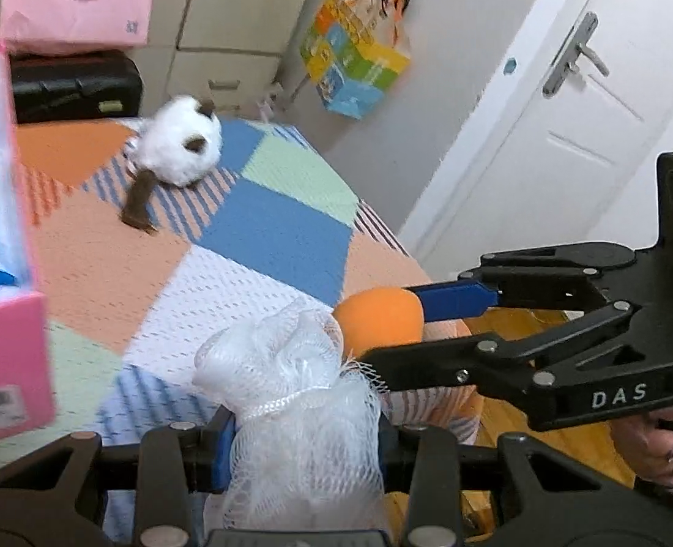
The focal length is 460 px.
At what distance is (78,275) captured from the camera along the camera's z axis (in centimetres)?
27.8

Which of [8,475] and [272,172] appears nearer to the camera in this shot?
[8,475]

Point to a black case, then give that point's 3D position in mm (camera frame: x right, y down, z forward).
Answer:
(76,84), at (-487, -373, 720)

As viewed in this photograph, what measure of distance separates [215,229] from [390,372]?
242mm

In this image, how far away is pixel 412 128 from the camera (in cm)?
93.9

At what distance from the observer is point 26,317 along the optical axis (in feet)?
0.456

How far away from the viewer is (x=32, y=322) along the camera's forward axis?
143 mm

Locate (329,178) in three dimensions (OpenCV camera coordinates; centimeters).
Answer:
(-0.7, -10.7, 50.9)

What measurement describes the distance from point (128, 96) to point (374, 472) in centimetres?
92.6

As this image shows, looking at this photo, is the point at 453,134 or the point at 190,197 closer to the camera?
the point at 190,197

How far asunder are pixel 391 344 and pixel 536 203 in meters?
1.171

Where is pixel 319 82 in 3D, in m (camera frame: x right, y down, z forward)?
(-0.033, -0.435, 0.981)

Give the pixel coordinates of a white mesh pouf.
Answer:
[290, 387]

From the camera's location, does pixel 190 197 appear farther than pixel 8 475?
Yes

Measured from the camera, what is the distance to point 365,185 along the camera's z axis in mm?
1085

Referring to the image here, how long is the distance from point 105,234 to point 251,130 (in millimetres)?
263

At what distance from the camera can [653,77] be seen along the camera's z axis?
97.7 centimetres

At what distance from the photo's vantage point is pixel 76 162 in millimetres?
358

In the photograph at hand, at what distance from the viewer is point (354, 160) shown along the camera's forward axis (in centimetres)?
110.1
